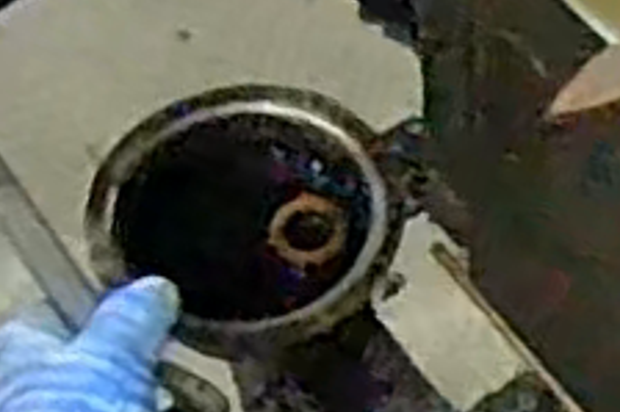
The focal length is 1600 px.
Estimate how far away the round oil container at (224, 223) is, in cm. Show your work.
Edge pixels: (83, 223), (404, 223)
Actual span ≈ 14.1 cm
Apparent span = 404 - 83 = 321 px
Distance = focal length * actual span / apparent span = 1600 * 14.1 / 321 = 70.3 cm
